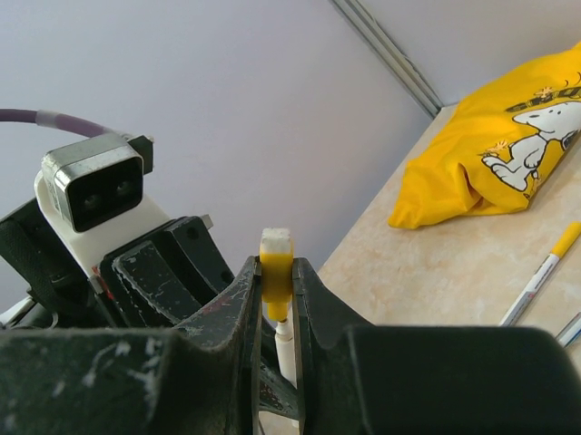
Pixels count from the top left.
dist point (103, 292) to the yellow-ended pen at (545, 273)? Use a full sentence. The distance of point (103, 292) from the yellow-ended pen at (545, 273) is about 38.4 cm.
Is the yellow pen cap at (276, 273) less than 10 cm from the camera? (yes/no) no
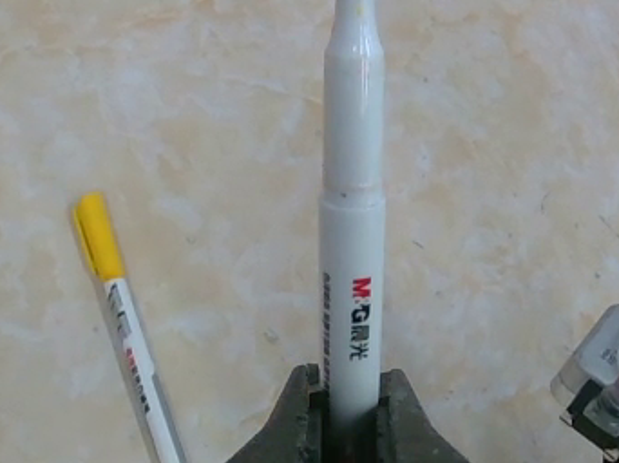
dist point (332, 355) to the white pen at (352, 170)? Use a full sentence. The distance of point (332, 355) from the white pen at (352, 170) is about 3.1 cm.
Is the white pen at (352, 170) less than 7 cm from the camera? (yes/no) no
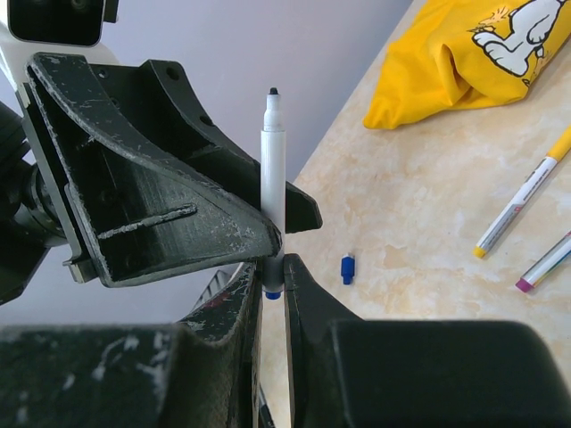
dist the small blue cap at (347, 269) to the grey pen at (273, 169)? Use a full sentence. The distance of the small blue cap at (347, 269) from the grey pen at (273, 169) is about 31.2 cm.
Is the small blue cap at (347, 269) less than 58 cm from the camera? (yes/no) yes
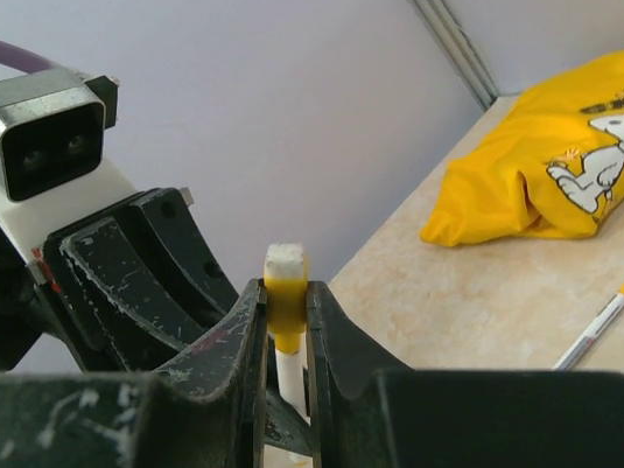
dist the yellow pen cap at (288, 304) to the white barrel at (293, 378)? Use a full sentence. The distance of the yellow pen cap at (288, 304) from the white barrel at (293, 378) is about 3.5 cm.
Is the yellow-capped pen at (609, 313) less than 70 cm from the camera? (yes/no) yes
